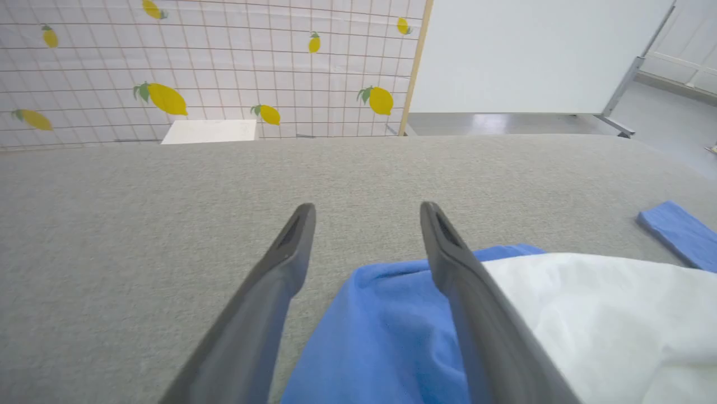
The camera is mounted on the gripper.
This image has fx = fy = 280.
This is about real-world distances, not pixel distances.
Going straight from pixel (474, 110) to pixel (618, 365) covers 121.6 cm.
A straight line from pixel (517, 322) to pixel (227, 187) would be 25.3 cm long.
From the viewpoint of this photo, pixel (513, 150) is 38.0 cm away.
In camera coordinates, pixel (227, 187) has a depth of 25.6 cm.
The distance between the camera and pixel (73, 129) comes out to 70.6 cm.
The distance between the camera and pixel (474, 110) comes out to 119.7 cm.
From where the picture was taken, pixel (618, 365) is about 13.3 cm away.
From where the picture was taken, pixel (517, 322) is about 6.1 cm away.
